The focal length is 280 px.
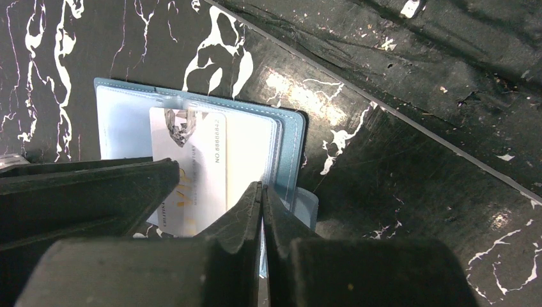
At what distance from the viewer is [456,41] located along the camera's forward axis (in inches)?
4.38

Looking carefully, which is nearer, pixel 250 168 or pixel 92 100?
pixel 250 168

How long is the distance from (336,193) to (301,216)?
23 millimetres

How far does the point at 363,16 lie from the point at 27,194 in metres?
0.16

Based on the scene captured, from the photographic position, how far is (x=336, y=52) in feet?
0.45

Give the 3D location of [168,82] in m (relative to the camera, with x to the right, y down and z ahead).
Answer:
(-0.063, -0.047, 0.176)

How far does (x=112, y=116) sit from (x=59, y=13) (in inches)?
3.72

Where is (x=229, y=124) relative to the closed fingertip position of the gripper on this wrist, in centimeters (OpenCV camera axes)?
(-1.7, -3.5, 0.0)

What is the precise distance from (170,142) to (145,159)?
0.02 m

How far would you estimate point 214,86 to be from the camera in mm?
162

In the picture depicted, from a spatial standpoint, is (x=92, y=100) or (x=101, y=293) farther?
(x=92, y=100)

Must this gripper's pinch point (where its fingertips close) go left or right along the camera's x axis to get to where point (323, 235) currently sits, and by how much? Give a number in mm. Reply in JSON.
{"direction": "right", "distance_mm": 35}

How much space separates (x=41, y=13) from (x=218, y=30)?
17.0 centimetres

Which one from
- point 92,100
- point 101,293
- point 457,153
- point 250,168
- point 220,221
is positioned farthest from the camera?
point 92,100

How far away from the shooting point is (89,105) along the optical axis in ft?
0.71

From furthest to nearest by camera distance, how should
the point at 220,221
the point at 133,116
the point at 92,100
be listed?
the point at 92,100 → the point at 133,116 → the point at 220,221

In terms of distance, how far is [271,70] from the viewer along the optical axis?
14.4cm

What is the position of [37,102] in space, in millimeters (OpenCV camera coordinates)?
(-209, -50, 249)

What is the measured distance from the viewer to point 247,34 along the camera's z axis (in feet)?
0.47

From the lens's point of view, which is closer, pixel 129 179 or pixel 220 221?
pixel 220 221

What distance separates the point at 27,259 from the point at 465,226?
0.19m

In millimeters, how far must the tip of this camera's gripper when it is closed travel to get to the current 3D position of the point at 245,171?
13

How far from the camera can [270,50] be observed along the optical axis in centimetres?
14.2

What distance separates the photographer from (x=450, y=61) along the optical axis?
0.393 ft

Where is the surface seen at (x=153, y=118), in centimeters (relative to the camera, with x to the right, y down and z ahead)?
(-6.9, -2.3, 16.8)

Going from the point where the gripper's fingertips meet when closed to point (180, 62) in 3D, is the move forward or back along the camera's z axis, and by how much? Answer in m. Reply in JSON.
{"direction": "forward", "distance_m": 0.019}

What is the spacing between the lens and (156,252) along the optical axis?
3.2 cm
